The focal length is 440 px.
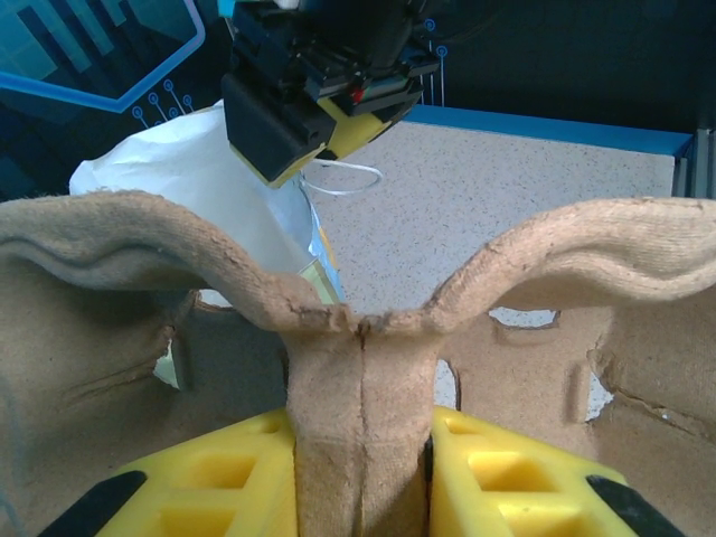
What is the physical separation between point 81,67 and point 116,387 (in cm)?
62.8

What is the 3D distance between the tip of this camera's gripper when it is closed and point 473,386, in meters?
0.032

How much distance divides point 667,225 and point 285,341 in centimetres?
6.3

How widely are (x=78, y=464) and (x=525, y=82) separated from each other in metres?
0.716

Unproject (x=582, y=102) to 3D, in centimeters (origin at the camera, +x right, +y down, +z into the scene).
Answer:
(33.2, -24.5, 63.9)

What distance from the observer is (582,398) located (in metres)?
0.115

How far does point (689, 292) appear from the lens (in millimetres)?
79

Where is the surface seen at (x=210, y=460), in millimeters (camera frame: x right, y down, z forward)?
(-24, 31, 70)

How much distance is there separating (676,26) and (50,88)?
2.552 ft

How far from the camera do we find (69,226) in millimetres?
74

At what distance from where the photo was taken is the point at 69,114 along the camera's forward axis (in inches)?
22.53

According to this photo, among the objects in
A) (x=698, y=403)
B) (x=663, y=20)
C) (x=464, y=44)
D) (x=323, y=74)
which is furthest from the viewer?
(x=464, y=44)

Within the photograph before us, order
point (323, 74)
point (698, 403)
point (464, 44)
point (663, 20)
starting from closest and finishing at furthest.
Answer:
point (698, 403), point (323, 74), point (663, 20), point (464, 44)

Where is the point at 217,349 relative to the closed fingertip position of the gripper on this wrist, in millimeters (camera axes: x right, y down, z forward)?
(-36, -14, 16)

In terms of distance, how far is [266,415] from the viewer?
0.272 feet

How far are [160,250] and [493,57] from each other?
2.271 ft

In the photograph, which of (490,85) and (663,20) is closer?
(663,20)

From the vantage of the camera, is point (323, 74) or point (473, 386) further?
point (323, 74)

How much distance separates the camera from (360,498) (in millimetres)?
68

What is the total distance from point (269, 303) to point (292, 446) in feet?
0.083

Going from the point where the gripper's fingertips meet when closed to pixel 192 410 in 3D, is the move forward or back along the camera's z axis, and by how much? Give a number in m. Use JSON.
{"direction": "forward", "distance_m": 0.022}

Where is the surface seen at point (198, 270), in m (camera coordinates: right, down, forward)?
(-0.025, 0.000, 0.068)

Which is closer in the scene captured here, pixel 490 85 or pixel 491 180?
pixel 491 180

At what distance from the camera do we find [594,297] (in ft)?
0.265

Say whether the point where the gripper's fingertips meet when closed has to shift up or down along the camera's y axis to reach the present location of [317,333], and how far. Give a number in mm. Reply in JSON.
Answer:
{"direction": "up", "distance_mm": 24}

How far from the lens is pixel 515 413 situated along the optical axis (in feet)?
0.366

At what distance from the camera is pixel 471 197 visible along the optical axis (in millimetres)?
596
